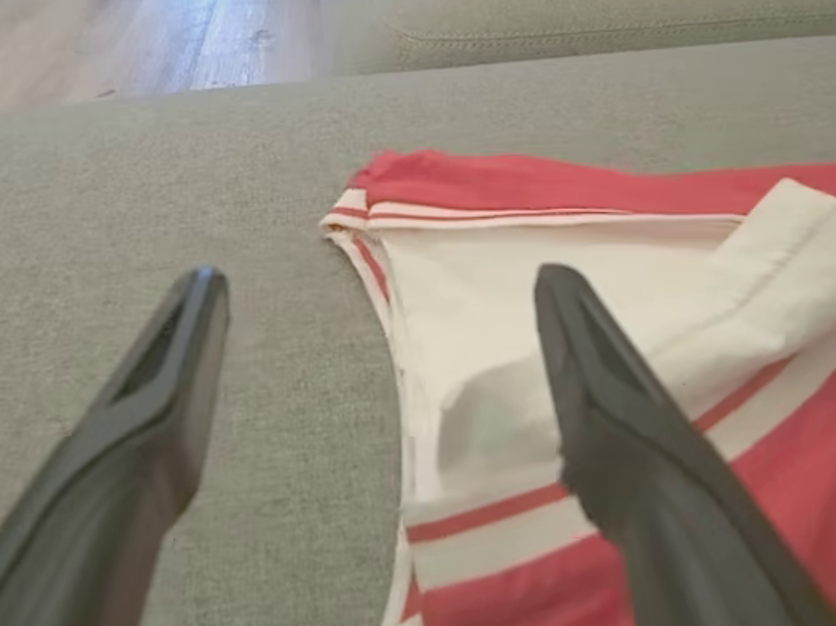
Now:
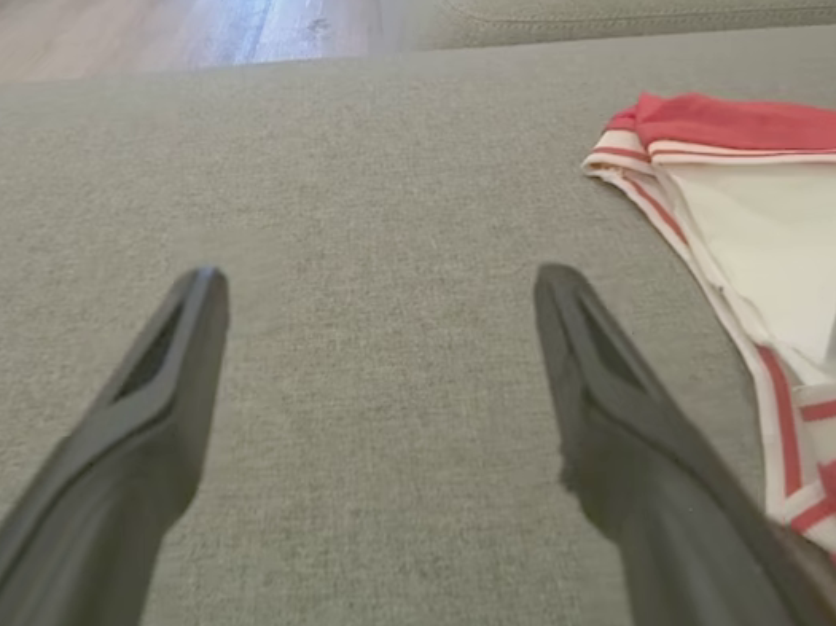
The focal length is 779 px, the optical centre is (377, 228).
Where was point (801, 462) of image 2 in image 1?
hidden
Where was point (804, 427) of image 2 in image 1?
hidden
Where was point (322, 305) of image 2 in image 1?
[221, 378]
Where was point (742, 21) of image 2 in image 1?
[676, 35]
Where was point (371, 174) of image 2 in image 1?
[283, 223]
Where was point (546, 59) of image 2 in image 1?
[473, 87]
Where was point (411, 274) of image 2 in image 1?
[319, 340]
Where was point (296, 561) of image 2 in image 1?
out of view
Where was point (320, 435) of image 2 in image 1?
[211, 536]
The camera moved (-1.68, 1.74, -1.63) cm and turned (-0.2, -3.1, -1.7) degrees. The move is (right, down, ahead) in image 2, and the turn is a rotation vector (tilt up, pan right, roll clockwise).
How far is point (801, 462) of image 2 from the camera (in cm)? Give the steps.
Same point in image 1: hidden, so can't triangulate
Depth by eye ≈ 18.0 cm
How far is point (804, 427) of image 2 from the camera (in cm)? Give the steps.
Same point in image 1: hidden, so can't triangulate
Depth by eye ≈ 18.1 cm
